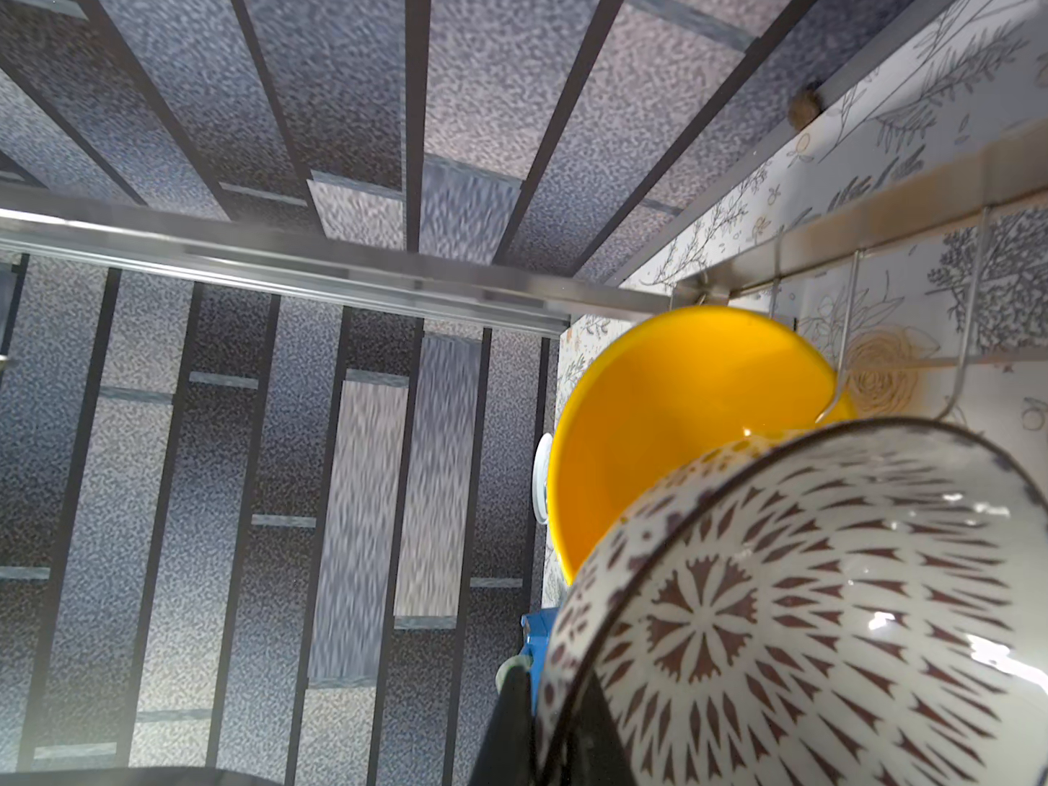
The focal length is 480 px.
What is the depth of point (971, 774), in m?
0.11
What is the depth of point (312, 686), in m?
0.59
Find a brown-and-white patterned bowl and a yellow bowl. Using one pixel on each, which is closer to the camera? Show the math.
Brown-and-white patterned bowl: at (814, 623), depth ~ 13.1 cm
Yellow bowl: at (708, 373), depth ~ 17.0 cm
Depths: 13.1 < 17.0
Closer: brown-and-white patterned bowl
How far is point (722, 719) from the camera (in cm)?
12.9
